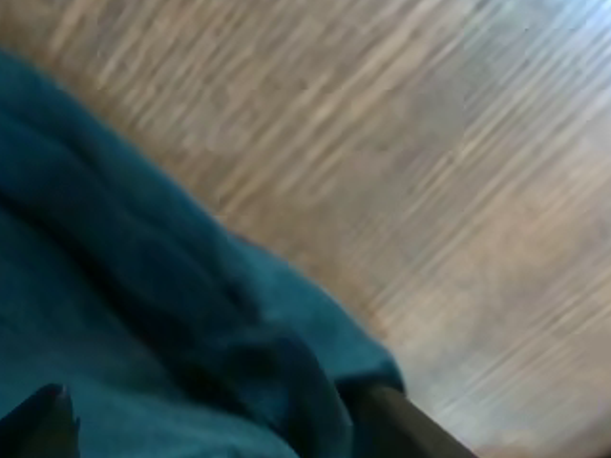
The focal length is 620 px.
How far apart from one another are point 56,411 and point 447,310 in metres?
0.075

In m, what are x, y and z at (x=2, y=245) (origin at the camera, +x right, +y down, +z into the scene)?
(-0.049, 0.003, 0.095)

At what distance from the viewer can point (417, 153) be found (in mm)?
100

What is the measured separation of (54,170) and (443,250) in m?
0.068

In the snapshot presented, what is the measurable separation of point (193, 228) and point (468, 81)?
4.7 centimetres

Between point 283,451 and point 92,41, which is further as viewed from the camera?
point 283,451

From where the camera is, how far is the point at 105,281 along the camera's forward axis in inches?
4.08

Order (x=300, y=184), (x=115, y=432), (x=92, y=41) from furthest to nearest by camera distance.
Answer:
(x=115, y=432)
(x=300, y=184)
(x=92, y=41)

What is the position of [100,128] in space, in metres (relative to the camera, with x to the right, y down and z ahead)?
(-0.030, -0.014, 0.086)

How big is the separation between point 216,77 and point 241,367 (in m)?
0.059

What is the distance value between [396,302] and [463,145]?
1.41 inches

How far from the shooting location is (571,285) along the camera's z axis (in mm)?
127

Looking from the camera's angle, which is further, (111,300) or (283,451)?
(283,451)

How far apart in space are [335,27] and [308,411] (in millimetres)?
78

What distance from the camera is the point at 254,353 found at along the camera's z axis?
4.66 inches

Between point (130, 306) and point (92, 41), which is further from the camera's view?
point (130, 306)

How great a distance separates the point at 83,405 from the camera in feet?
0.385

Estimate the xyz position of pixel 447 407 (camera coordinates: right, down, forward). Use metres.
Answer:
(0.031, 0.040, 0.150)

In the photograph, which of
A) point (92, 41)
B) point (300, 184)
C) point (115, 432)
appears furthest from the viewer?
point (115, 432)

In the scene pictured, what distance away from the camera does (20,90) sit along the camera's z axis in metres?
0.079

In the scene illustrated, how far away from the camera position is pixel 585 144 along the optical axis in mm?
104

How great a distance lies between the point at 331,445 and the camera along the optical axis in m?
0.133

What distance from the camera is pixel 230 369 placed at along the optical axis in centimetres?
12.0
